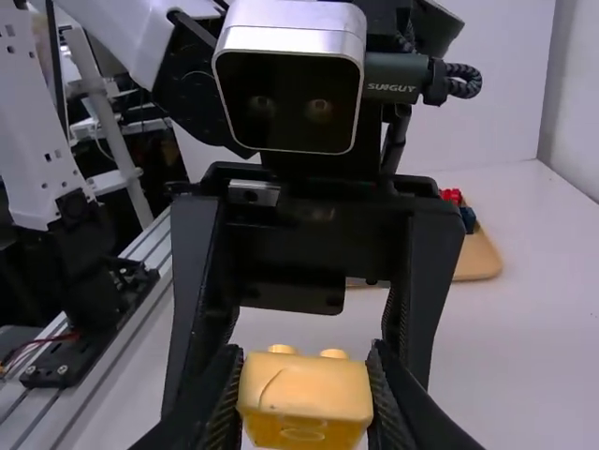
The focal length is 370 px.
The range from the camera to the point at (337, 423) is 8 centimetres.
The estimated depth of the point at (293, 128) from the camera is 12 centimetres.
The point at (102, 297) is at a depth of 43 centimetres.
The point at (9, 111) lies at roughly 31 centimetres from the camera.
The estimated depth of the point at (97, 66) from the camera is 105 centimetres.
